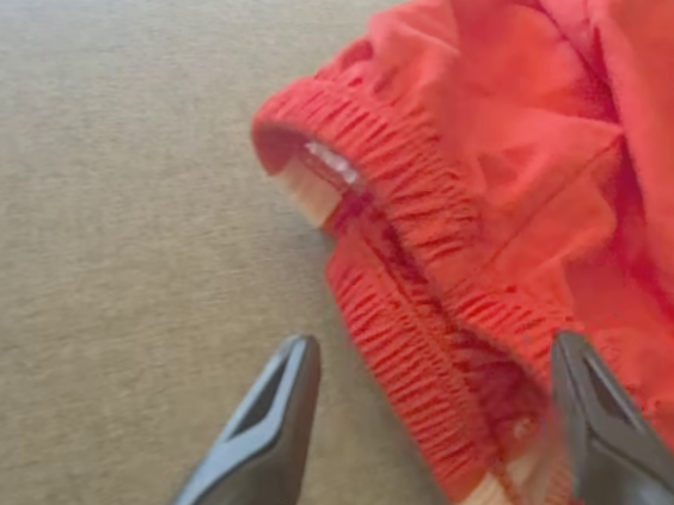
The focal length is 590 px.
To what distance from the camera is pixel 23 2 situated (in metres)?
0.249

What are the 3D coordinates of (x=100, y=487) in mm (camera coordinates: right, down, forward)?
(-49, 50, 128)

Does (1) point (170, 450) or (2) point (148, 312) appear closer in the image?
(1) point (170, 450)

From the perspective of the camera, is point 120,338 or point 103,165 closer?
point 120,338

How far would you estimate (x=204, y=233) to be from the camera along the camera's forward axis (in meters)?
0.175

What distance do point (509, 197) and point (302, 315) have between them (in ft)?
0.207

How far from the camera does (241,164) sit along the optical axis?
19.6cm

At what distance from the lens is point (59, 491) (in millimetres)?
126

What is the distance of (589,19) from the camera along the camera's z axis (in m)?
0.196

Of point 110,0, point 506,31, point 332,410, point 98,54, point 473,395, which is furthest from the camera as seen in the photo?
point 110,0

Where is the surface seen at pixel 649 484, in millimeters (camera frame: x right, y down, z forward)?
(39, 29, 67)

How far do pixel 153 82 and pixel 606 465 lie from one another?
197 millimetres

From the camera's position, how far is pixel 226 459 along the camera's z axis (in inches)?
3.18

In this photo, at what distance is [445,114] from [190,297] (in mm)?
81

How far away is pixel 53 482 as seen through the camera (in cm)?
12.7

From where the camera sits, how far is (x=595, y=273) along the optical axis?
5.62 inches

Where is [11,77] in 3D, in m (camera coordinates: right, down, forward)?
(-0.105, -0.057, 0.211)

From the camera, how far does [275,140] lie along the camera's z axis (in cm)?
15.9

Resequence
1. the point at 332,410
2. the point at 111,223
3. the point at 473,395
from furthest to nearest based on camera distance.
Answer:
the point at 111,223, the point at 332,410, the point at 473,395

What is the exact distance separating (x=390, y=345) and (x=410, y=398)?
0.041ft

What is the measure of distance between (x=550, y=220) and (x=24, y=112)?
163mm

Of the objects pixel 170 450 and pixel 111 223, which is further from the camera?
pixel 111 223

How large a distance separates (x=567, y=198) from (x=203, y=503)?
11.6 centimetres
